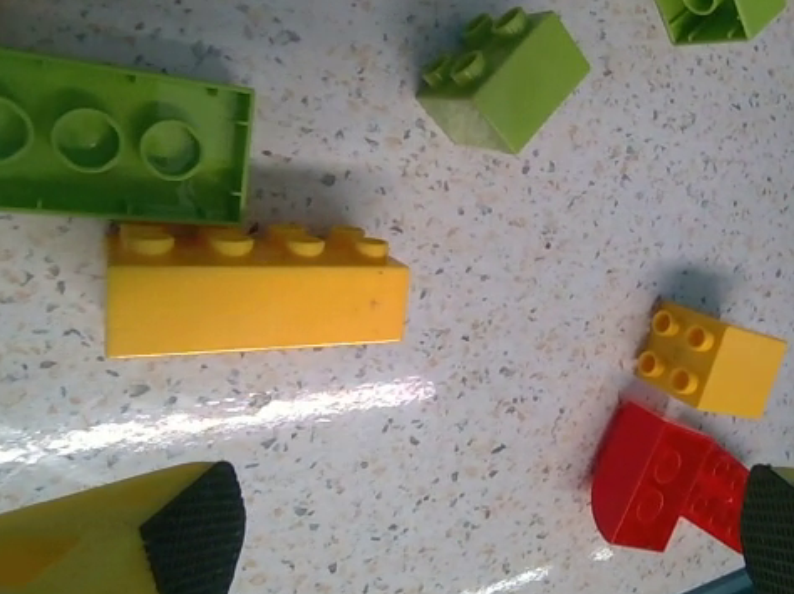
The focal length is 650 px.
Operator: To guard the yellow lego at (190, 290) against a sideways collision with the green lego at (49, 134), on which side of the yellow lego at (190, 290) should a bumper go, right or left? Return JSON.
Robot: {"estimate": "left"}
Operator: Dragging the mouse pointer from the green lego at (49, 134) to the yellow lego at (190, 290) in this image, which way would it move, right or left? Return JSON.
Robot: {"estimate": "right"}
